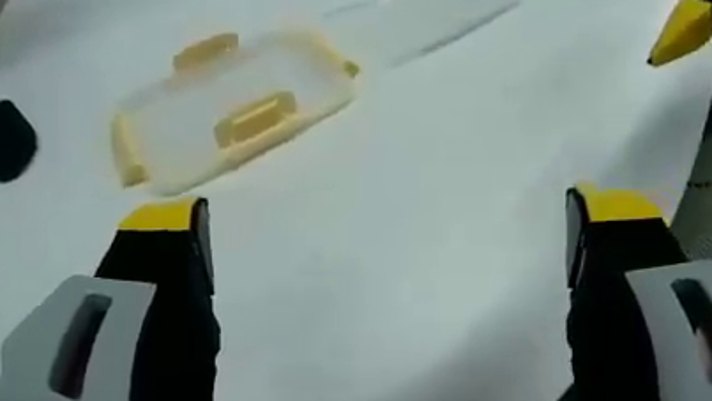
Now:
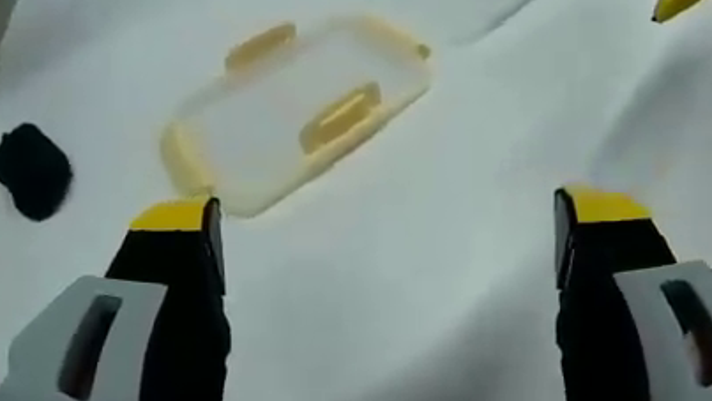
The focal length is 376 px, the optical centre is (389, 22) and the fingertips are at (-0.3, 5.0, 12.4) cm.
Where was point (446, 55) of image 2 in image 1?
[376, 74]
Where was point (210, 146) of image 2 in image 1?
[150, 135]
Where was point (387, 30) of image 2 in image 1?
[321, 47]
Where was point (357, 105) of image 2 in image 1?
[271, 110]
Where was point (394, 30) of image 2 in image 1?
[328, 47]
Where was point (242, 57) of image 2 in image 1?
[188, 60]
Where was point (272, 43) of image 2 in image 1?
[215, 50]
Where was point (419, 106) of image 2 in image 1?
[340, 118]
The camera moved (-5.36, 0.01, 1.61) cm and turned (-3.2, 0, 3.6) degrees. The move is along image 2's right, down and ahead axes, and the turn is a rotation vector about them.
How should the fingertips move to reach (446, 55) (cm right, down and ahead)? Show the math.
In image 1: (376, 74)
Lens distortion: small
With the camera's turn undone = (376, 74) rotated by (3.2, 0, -3.6) degrees = (379, 53)
Disparity in x = 379 − 446 = -67 px
Pixels from centre = 379 − 389 = -10 px
Depth = (focal length × move right − pixels from centre × move ahead) / disparity = (376 × (-5.36) − (-10) × 1.61) / (-67) = (-2015.36 − (-16.1)) / (-67) = -1999.26 / (-67) = 29.8 cm
Right of the camera = (x − centre x) × depth / focal length = (446 − 389) × 29.8 / 376 = 4.5 cm
Down from the camera = (y − centre y) × depth / focal length = (55 − 22) × 29.8 / 376 = 2.6 cm
From the fingertips = (right, down, depth) − fingertips = (4.5, 2.6, 29.8) − (-0.3, 5.0, 12.4) = (4.8, -2.4, 17.4) cm
If I closed now, would that point be between the fingertips? no
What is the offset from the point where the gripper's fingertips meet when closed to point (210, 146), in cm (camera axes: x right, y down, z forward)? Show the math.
In image 1: (150, 135)
Lens distortion: too large to triangulate
Depth by eye ≈ 21.7 cm
Right of the camera ≈ -11.7 cm
Down from the camera ≈ 8.1 cm
From the fingertips = (right, down, depth) − fingertips = (-11.7, 8.1, 21.7) − (-0.3, 5.0, 12.4) = (-11.4, 3.1, 9.3) cm
If I closed now, would that point be between the fingertips? no
